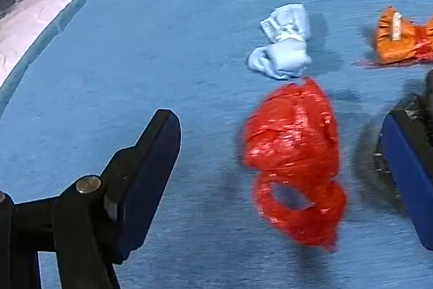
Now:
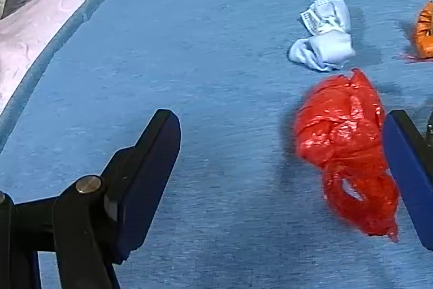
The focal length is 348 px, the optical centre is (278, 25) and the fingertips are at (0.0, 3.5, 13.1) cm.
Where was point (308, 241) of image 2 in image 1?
[256, 248]
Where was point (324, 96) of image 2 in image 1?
[271, 105]
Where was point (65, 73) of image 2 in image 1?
[38, 83]
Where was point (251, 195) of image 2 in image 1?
[204, 201]
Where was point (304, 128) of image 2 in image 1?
[251, 137]
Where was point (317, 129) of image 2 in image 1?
[262, 138]
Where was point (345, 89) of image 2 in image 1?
[294, 98]
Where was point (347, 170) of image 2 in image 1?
[289, 179]
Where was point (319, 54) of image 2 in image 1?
[275, 62]
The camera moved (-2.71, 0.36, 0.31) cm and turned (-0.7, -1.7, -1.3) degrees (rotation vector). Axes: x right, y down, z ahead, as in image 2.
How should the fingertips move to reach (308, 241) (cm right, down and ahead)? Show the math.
Match in image 1: (256, 248)
Lens distortion: too large to triangulate
Depth by eye ≈ 16.8 cm
Right of the camera ≈ 1.7 cm
Down from the camera ≈ 12.2 cm
Offset = (right, down, depth) - fingertips = (1.7, 12.2, 16.8) - (0.0, 3.5, 13.1) = (1.7, 8.7, 3.7) cm
Between the fingers? no
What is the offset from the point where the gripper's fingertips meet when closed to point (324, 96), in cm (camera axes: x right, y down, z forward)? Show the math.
Match in image 1: (271, 105)
Lens distortion: small
Corrected for the turn = (271, 105) rotated by (0.7, 1.7, 1.3) degrees = (280, 100)
Shift in x = 280 - 324 = -44 px
Pixels from centre = 280 - 278 = 2 px
Depth = (focal length × move right - pixels from centre × move ahead) / shift = (348 × (-2.71) - 2 × 0.31) / (-44) = (-943.08 - 0.62) / (-44) = -943.7 / (-44) = 21.4 cm
Right of the camera = (x - centre x) × depth / focal length = (324 - 278) × 21.4 / 348 = 2.8 cm
Down from the camera = (y - centre y) × depth / focal length = (96 - 25) × 21.4 / 348 = 4.4 cm
Offset = (right, down, depth) - fingertips = (2.8, 4.4, 21.4) - (0.0, 3.5, 13.1) = (2.8, 0.9, 8.3) cm
Between the fingers? no
